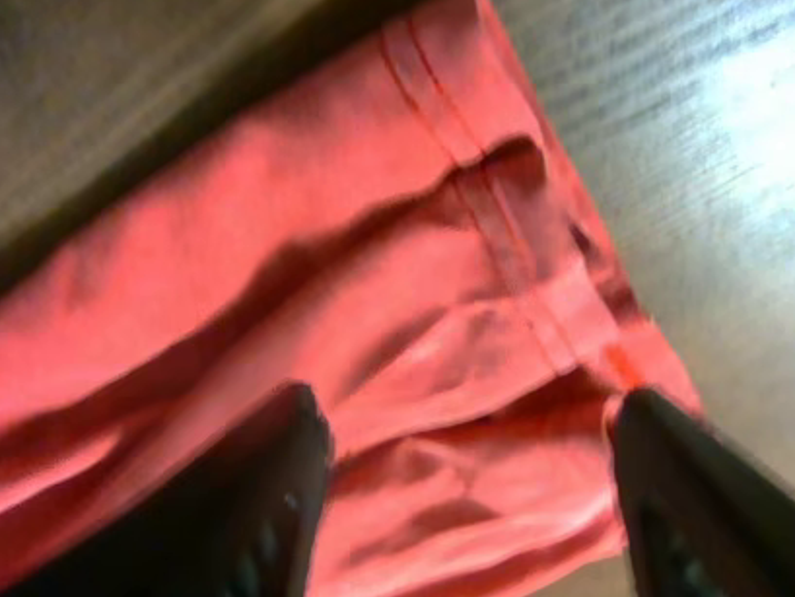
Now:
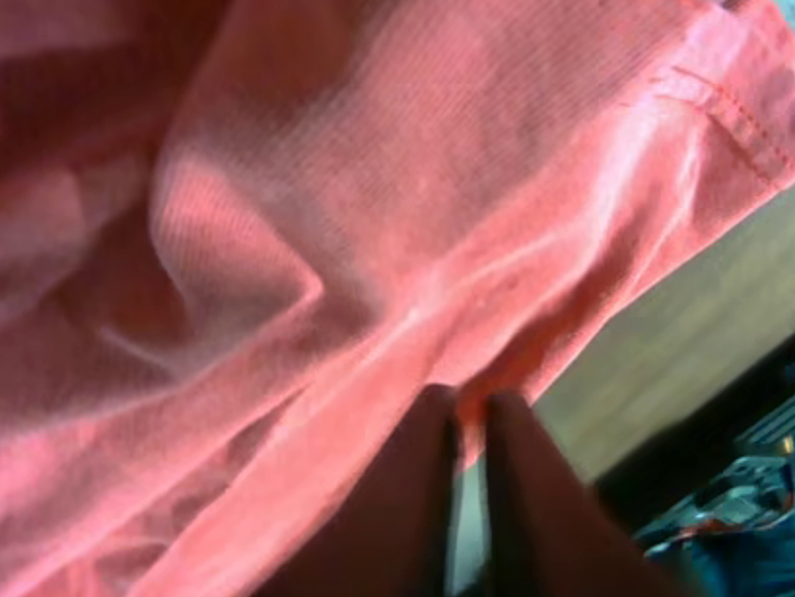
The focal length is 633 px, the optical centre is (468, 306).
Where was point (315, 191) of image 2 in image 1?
[461, 468]
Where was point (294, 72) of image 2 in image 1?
[479, 421]
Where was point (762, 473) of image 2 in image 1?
out of view
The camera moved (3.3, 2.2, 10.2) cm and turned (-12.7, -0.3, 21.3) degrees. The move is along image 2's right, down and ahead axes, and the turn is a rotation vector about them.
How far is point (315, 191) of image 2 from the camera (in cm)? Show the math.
Match in image 1: (461, 468)
Lens distortion: small
Without the rotation = (461, 468) rotated by (12.7, 0.3, -21.3) degrees = (497, 319)
Parallax in x = 497 - 315 = 182 px
Pixels from centre = 497 - 468 = 29 px
Depth = (focal length × move right - pixels from centre × move ahead) / parallax = (633 × 3.3 - 29 × 10.2) / 182 = (2088.9 - 295.8) / 182 = 1793.1 / 182 = 9.9 cm
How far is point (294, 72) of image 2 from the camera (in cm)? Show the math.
Match in image 1: (479, 421)
Lens distortion: small
Without the rotation = (479, 421) rotated by (12.7, 0.3, -21.3) degrees = (497, 270)
Parallax in x = 497 - 294 = 203 px
Pixels from centre = 497 - 468 = 29 px
Depth = (focal length × move right - pixels from centre × move ahead) / parallax = (633 × 3.3 - 29 × 10.2) / 203 = (2088.9 - 295.8) / 203 = 1793.1 / 203 = 8.8 cm
